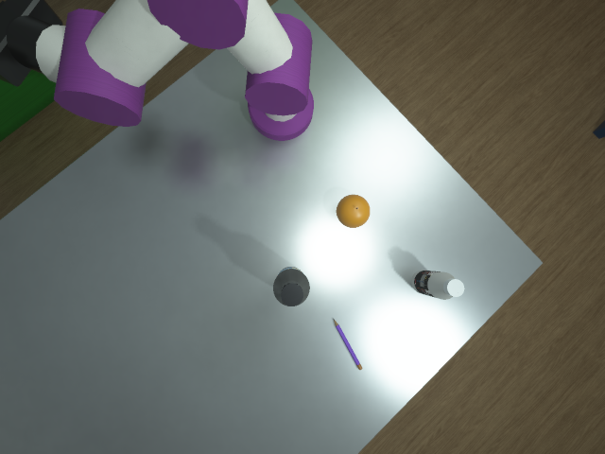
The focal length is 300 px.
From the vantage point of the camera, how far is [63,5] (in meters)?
1.362

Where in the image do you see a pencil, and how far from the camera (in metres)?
(348, 345), 0.609 metres

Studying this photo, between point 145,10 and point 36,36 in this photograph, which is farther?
point 36,36

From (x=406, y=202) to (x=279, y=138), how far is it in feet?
1.007

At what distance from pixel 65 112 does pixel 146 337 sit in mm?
1250

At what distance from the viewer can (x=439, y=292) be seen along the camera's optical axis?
1.757 ft

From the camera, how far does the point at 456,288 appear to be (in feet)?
1.674

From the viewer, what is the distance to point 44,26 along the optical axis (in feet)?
1.371

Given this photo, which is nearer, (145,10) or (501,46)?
(145,10)

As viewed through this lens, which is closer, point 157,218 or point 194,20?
point 194,20

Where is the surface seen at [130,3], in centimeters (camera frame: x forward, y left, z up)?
(34.6, 19.8, 25.8)

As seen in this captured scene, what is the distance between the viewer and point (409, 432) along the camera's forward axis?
1.246m

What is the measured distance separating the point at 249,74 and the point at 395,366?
0.616 m

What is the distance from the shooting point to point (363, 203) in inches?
23.10

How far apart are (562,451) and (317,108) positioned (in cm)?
172.6

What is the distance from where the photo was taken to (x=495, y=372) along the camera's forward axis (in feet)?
4.220

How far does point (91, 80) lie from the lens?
1.282 ft

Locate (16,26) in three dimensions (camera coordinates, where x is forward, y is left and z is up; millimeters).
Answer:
(410, 392, 274)

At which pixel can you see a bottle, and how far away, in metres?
(437,284), 0.537 metres
